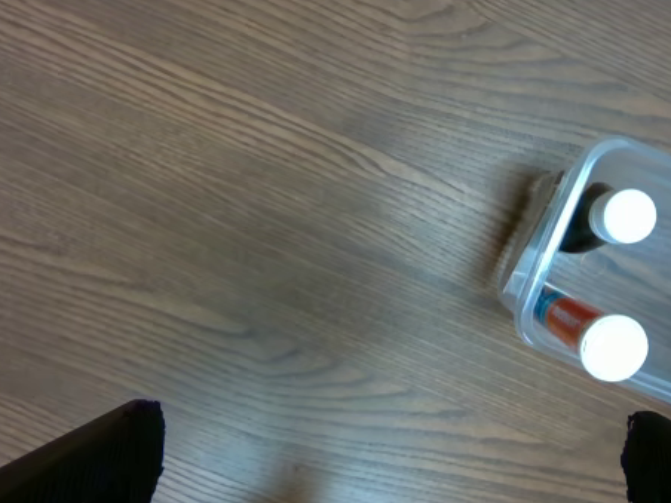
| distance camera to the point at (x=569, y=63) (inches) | 13.7 |
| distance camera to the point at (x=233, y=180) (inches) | 14.6 |
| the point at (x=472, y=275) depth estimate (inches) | 14.4 |
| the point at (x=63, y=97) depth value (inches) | 14.8 |
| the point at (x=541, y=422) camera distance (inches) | 14.6 |
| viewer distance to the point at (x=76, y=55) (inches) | 14.7 |
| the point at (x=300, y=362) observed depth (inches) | 14.9 |
